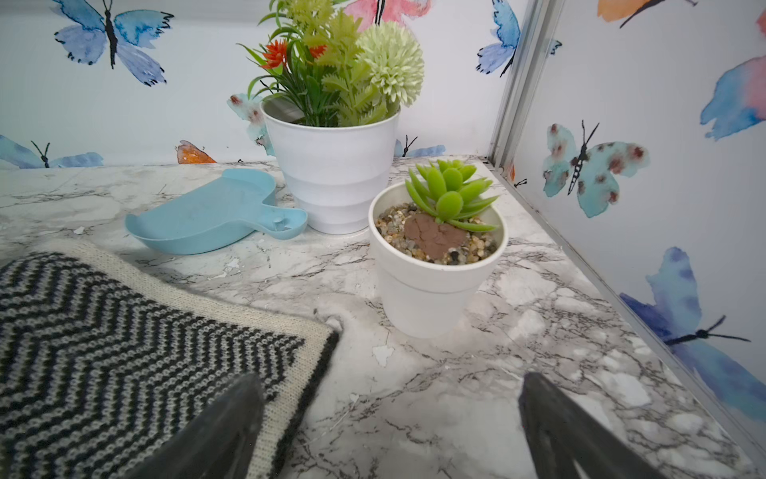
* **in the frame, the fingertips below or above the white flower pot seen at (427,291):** below
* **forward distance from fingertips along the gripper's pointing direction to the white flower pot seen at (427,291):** 6.9 cm
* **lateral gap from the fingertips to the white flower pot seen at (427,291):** 2.4 cm to the right
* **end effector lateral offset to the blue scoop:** 19.4 cm to the left
